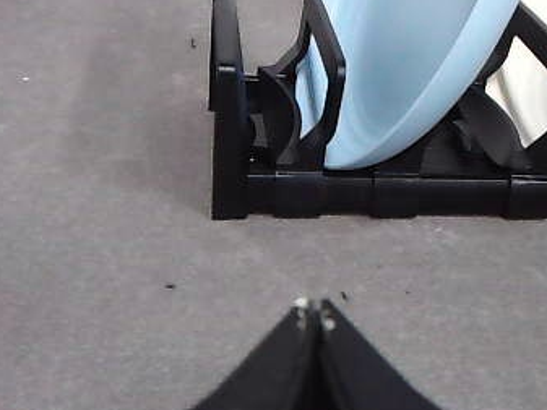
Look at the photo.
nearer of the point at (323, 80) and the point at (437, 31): The point at (437, 31)
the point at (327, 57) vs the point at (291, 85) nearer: The point at (327, 57)
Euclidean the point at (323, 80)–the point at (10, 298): 19.3 cm
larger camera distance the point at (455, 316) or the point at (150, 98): The point at (150, 98)
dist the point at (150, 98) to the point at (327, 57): 13.3 cm
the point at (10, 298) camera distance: 29.2 cm
